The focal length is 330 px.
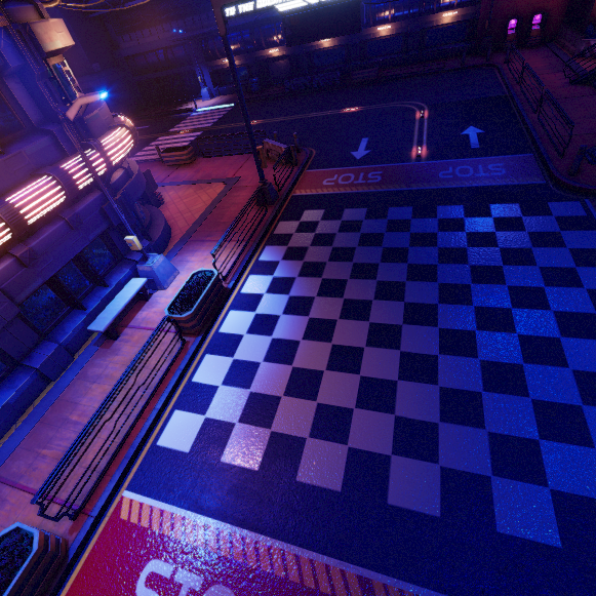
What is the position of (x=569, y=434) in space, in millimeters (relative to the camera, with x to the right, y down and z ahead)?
(5360, 2699, 6499)

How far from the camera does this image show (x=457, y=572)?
5303 mm

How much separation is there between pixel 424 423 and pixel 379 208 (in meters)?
9.33

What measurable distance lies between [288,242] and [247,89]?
96.9 ft

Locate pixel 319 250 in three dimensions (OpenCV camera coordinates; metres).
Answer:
(0.80, -1.77, 12.49)

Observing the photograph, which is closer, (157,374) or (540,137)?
(157,374)

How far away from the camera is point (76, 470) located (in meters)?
7.58

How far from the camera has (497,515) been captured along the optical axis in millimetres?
5762

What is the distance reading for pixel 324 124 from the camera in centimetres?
2304

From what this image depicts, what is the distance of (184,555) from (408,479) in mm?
4594

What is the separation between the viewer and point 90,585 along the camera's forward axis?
603 centimetres

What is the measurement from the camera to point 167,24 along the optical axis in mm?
32637

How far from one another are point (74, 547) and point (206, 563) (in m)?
2.83

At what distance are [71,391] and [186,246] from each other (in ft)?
23.3

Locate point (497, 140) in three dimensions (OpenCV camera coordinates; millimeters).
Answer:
(9657, -7661, 16380)

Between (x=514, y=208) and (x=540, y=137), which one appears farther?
(x=540, y=137)

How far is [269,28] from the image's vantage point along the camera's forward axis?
31.0 metres

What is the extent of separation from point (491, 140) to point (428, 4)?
1907cm

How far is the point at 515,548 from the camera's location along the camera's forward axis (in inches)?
213

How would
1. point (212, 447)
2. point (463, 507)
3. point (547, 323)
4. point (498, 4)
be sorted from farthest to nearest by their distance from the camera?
point (498, 4) → point (547, 323) → point (212, 447) → point (463, 507)

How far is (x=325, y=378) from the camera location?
8.42 meters

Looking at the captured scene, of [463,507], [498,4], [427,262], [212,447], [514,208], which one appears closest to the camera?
[463,507]

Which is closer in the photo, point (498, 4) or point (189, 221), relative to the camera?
point (189, 221)
